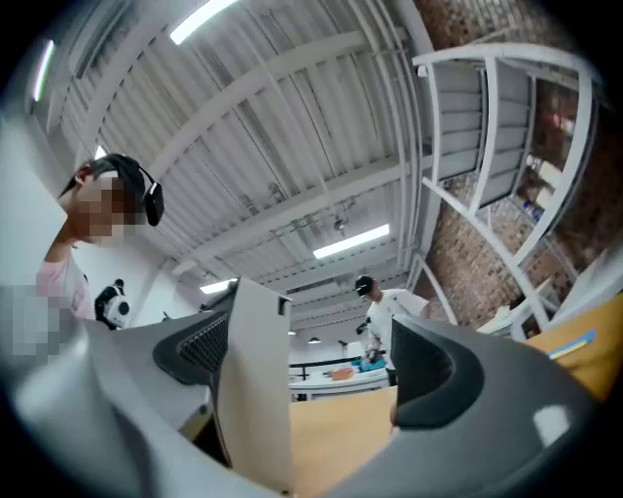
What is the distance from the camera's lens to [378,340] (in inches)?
44.41

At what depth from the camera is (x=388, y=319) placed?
41.61 inches

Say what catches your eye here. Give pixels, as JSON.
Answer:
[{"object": "box", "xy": [255, 389]}]
